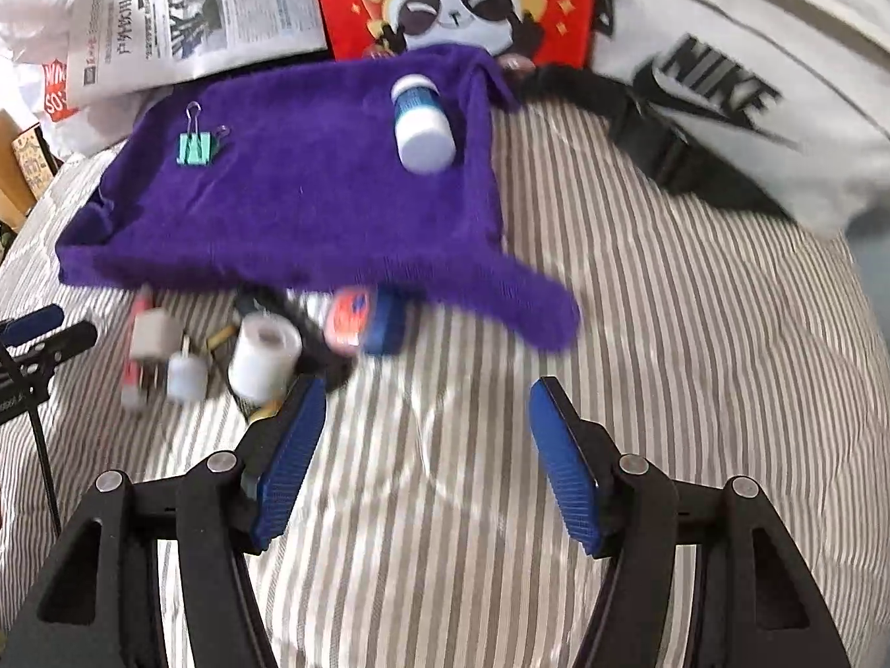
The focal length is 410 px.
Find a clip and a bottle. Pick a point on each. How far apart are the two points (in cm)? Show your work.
Clip: pixel (196, 150), depth ≈ 29.5 cm
Bottle: pixel (422, 128), depth ≈ 23.6 cm
Difference across the image ≈ 19.5 cm
Depth difference = 29.5 - 23.6 = 5.9 cm
Straight-line distance = √(difference across the image² + depth difference²) = √(19.5² + 5.9²) = 20.4 cm
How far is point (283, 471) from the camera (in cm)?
7.7
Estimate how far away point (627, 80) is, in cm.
26.9
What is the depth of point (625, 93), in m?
0.243
